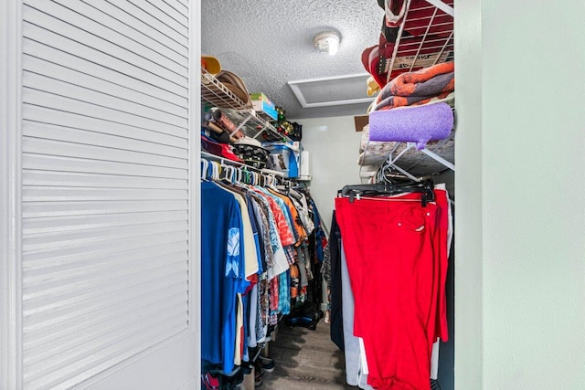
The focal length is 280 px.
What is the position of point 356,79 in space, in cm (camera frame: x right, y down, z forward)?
(51, -90, 220)

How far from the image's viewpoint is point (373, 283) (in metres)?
1.19

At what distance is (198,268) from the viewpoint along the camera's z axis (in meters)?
0.91

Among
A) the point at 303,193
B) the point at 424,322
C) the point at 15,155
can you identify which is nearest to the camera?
the point at 15,155

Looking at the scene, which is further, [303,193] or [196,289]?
[303,193]

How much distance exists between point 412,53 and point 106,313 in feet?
4.02

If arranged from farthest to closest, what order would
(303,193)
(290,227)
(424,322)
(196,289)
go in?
(303,193) → (290,227) → (424,322) → (196,289)

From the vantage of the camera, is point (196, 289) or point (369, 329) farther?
point (369, 329)

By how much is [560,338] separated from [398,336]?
758 mm

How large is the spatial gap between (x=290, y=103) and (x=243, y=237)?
175 centimetres

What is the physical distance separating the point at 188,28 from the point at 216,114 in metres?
0.92

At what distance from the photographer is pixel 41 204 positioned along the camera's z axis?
51cm

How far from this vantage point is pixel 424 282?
112 centimetres

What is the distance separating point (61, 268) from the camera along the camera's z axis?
21.3 inches

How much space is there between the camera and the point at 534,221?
47 cm

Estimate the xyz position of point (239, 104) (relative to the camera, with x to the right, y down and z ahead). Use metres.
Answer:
(-0.34, -0.59, 1.81)

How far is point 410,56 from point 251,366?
1837mm

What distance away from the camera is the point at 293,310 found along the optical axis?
2748 millimetres

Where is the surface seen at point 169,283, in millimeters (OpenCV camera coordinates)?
(-344, 248, 783)

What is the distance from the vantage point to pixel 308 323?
275cm

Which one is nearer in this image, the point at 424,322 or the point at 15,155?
the point at 15,155

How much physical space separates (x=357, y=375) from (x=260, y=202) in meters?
1.03

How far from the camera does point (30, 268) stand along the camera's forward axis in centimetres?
49
